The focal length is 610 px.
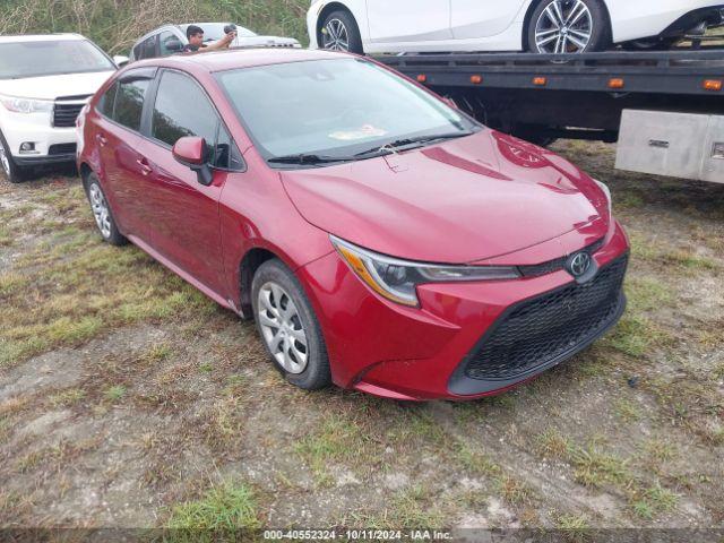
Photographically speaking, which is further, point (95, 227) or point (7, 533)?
point (95, 227)

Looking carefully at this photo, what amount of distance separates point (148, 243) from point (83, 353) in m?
1.02

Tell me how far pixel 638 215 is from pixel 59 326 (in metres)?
4.59

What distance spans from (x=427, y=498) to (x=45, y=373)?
88.3 inches

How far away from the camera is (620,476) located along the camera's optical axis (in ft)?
7.96

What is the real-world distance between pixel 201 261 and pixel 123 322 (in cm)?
76

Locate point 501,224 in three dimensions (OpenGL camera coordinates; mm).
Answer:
(588, 198, -2568)

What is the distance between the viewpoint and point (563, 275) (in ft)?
8.29

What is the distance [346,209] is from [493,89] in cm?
399

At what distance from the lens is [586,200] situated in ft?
9.60

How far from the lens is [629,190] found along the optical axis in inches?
232

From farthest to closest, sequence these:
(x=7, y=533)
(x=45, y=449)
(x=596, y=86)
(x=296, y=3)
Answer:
(x=296, y=3), (x=596, y=86), (x=45, y=449), (x=7, y=533)

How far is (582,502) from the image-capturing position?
2.32m

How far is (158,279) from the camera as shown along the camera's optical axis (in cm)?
442

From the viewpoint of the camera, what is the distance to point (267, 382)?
3137 mm

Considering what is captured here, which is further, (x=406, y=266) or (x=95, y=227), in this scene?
(x=95, y=227)

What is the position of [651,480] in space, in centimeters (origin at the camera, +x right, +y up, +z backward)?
(114, -82, -241)

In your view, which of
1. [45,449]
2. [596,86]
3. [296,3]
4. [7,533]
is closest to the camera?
[7,533]

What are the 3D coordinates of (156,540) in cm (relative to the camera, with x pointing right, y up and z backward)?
(-76, -99, -226)

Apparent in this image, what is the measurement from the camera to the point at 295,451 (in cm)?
264

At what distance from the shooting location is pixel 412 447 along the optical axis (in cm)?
264

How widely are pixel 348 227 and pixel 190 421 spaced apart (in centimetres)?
120

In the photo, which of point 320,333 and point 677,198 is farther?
point 677,198
